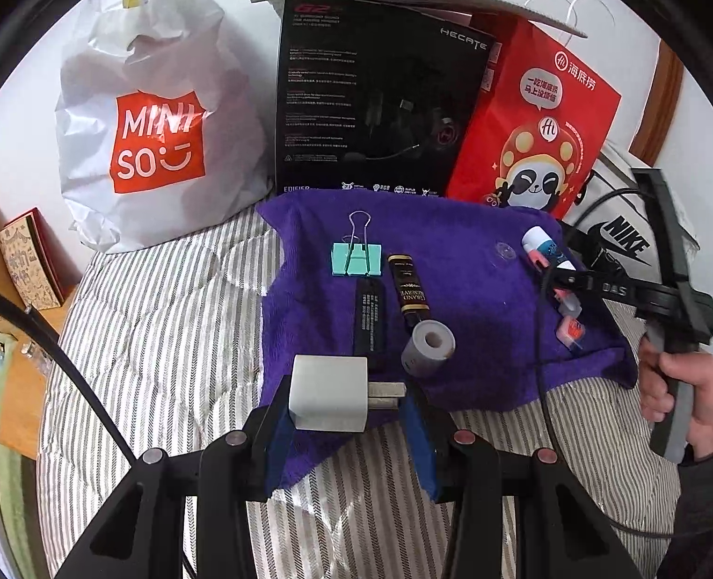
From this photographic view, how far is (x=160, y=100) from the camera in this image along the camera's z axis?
5.32 inches

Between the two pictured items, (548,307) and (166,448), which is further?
(548,307)

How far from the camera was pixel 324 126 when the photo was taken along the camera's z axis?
0.841 feet

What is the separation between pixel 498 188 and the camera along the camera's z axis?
318mm

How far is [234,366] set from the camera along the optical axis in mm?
183

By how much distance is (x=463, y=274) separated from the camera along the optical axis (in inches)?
10.63

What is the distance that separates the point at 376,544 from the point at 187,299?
0.760ft

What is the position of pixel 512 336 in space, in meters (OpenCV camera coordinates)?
(0.140, 0.040, 0.228)

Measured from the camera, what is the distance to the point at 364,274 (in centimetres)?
24.4

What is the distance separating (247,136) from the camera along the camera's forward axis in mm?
227

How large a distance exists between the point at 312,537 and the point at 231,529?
0.12m

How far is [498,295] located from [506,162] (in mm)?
171

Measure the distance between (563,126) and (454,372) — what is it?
1.130 feet

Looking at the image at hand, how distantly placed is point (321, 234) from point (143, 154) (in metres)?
0.17

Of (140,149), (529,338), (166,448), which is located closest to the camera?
(166,448)

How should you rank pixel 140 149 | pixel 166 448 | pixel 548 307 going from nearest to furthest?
pixel 166 448
pixel 140 149
pixel 548 307

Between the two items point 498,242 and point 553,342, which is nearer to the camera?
point 553,342

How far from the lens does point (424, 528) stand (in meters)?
0.13

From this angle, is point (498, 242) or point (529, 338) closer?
point (529, 338)

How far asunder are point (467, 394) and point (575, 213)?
1.299 feet

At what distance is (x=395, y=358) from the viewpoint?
0.651 feet

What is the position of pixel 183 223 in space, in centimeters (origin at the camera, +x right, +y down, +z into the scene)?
(-16.8, -6.8, 23.9)

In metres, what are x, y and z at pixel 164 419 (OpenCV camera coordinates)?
(-0.130, 0.086, 0.147)
